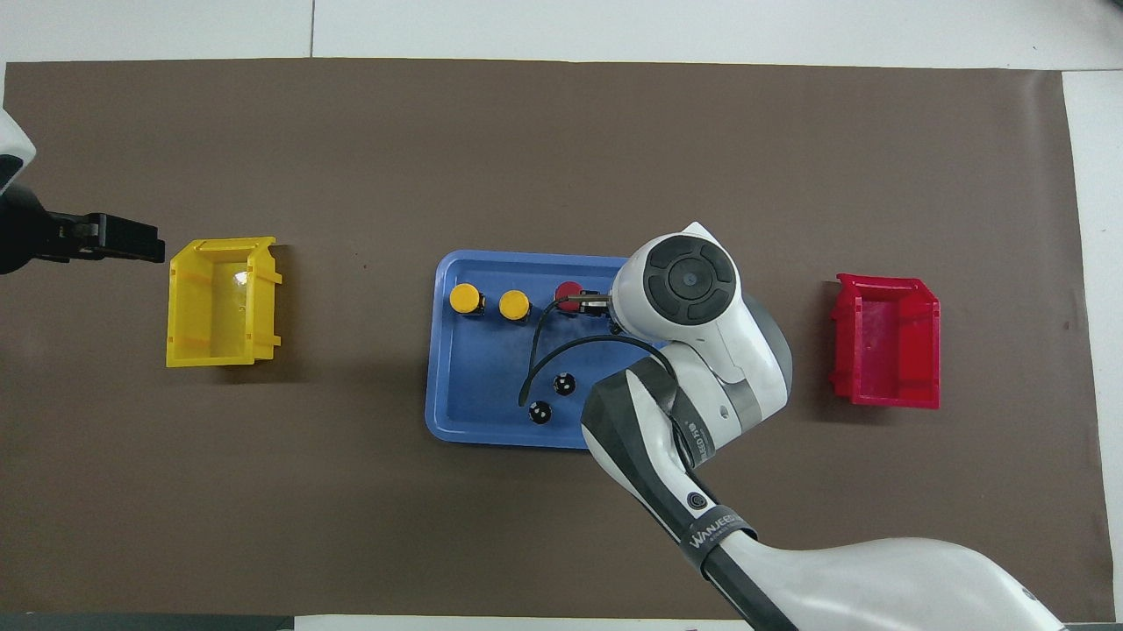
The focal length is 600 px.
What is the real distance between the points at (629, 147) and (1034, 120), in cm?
60.0
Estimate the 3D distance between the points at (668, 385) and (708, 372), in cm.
3.3
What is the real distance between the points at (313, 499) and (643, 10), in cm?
85.9
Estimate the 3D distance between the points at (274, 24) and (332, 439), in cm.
63.1
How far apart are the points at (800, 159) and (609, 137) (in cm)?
28.3
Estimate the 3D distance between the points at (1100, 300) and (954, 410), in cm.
26.9
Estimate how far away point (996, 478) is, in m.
0.84
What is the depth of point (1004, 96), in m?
0.89
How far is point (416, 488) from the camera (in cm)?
83.5
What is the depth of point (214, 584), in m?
0.81
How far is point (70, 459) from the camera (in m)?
0.84
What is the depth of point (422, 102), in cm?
88.9
